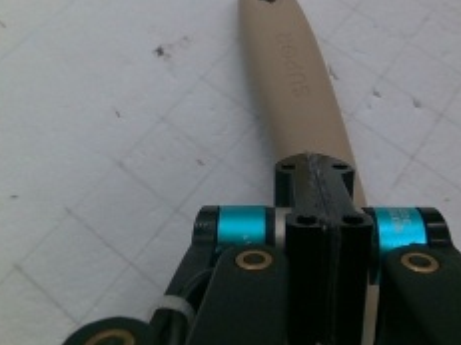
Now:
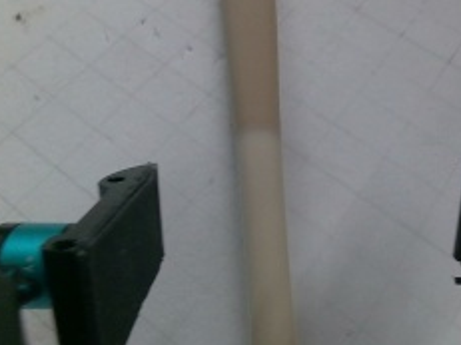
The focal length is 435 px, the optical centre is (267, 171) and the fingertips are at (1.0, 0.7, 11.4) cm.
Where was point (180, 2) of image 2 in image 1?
[355, 32]
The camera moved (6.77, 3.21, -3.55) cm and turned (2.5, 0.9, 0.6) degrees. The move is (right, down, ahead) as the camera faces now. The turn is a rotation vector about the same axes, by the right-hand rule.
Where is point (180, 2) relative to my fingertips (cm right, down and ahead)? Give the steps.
In image 1: (355, 32)
Lens distortion: small
Corrected for the turn = (355, 32) rotated by (-2.5, -0.9, -0.6) degrees = (345, 52)
Parallax in x = 345 - 180 = 165 px
Pixels from centre = 345 - 267 = 78 px
Depth = (focal length * move right - pixels from centre * move ahead) / parallax = (435 * 6.77 - 78 * (-3.55)) / 165 = (2944.95 - (-276.9)) / 165 = 3221.85 / 165 = 19.5 cm
Right of the camera = (x - centre x) * depth / focal length = (180 - 267) * 19.5 / 435 = -3.9 cm
Down from the camera = (y - centre y) * depth / focal length = (2 - 171) * 19.5 / 435 = -7.6 cm
Offset = (right, down, depth) - fingertips = (-3.9, -7.6, 19.5) - (1.0, 0.7, 11.4) = (-4.9, -8.3, 8.1) cm
Between the fingers? no
